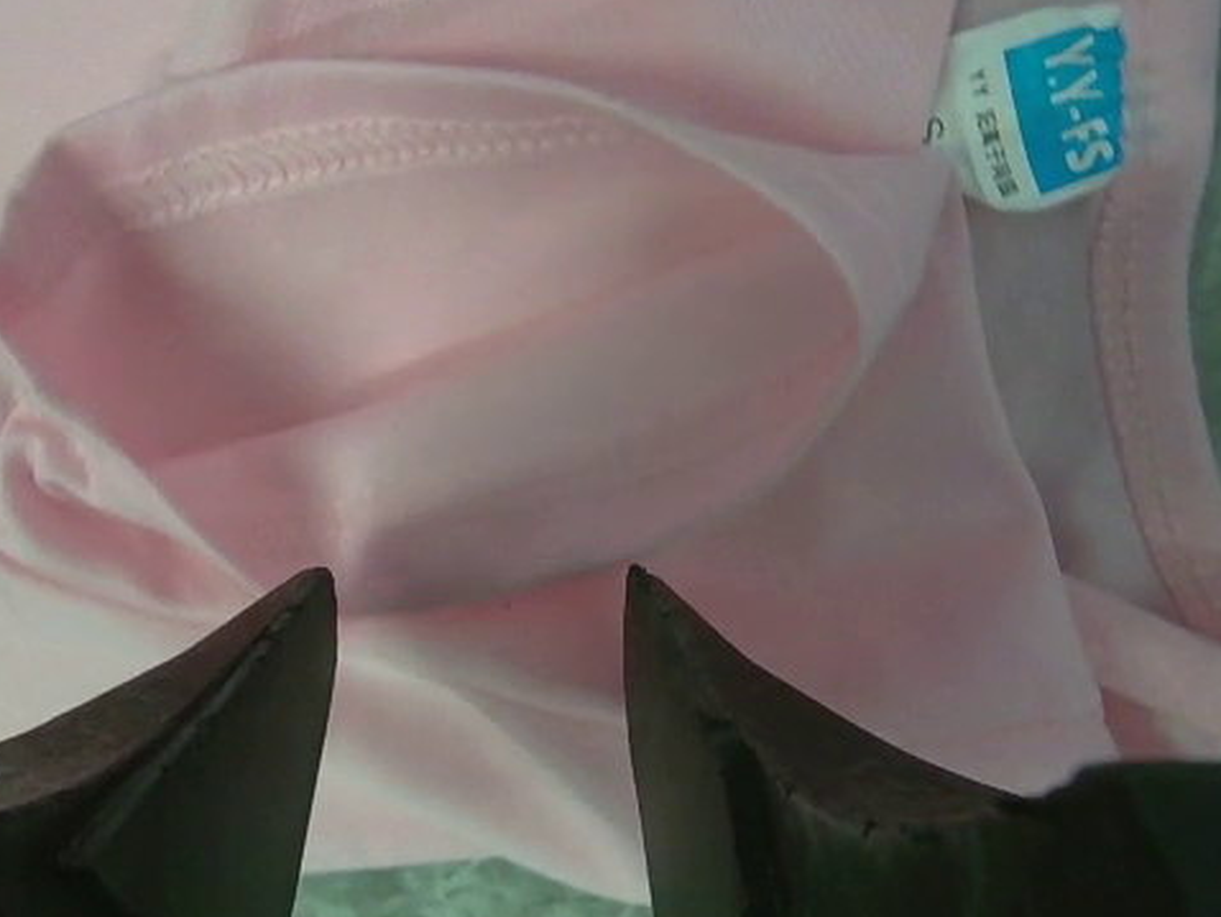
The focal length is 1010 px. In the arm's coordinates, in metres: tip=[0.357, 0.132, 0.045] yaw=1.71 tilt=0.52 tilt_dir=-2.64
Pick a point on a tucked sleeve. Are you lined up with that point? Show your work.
Tucked sleeve: pixel (443, 300)
Going straight down, the gripper lands at: (490, 565)
Gap right in the image ~ -0.010 m
Gap up in the image ~ 0.040 m
Image right, in the arm's axes = (cos(yaw), sin(yaw)) = (cos(1.71), sin(1.71)) = (-0.139, 0.990)
Image up, in the arm's axes = (-sin(yaw), cos(yaw)) = (-0.990, -0.139)
Move = gap right * image right + gap up * image up = -0.010 * (-0.139, 0.990) + 0.040 * (-0.990, -0.139) = (-0.038, -0.015) m
Target = tip + move = (0.357, 0.132) + (-0.038, -0.015) = (0.319, 0.117) m
Distance to move = sqrt((-0.038)**2 + (-0.015)**2) = 0.041 m
Lined up (within 0.02 m)? 0.041 >= 0.02, so no
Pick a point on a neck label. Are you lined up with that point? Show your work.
Neck label: pixel (1040, 100)
Going straight down, the gripper lands at: (490, 565)
Gap right in the image ~ 0.074 m
Gap up in the image ~ 0.068 m
Image right, in the arm's axes = (cos(yaw), sin(yaw)) = (cos(1.71), sin(1.71)) = (-0.139, 0.990)
Image up, in the arm's axes = (-sin(yaw), cos(yaw)) = (-0.990, -0.139)
Move = gap right * image right + gap up * image up = 0.074 * (-0.139, 0.990) + 0.068 * (-0.990, -0.139) = (-0.078, 0.064) m
Target = tip + move = (0.357, 0.132) + (-0.078, 0.064) = (0.279, 0.196) m
Distance to move = sqrt((-0.078)**2 + 0.064**2) = 0.101 m
Lined up (within 0.02 m)? 0.101 >= 0.02, so no
